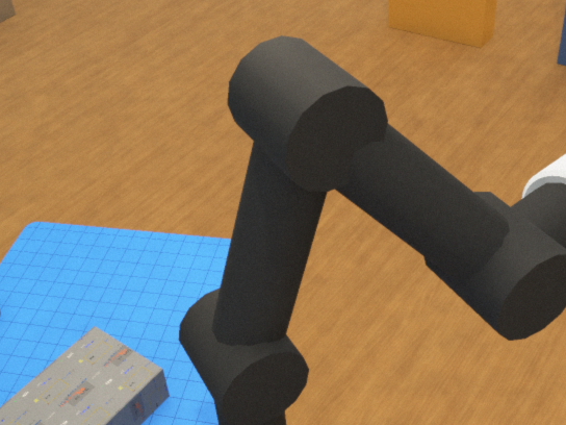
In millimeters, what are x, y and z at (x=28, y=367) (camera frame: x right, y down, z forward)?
(-245, 149, 742)

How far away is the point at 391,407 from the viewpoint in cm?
154.2

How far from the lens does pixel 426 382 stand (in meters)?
1.58

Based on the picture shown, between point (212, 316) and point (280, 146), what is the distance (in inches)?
6.06

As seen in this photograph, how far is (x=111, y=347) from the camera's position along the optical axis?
703mm

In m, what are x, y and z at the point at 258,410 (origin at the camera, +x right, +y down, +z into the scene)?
(-0.016, 0.126, 0.500)

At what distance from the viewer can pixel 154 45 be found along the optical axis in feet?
9.15

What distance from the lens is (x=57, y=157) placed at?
2278 millimetres

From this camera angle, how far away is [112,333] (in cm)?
76.9

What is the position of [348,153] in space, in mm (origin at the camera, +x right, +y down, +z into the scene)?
(34, -31, 413)

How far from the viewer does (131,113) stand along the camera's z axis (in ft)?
8.01

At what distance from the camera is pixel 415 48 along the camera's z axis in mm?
2625

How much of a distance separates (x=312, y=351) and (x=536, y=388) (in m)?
0.44

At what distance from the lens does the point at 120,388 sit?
0.67 meters
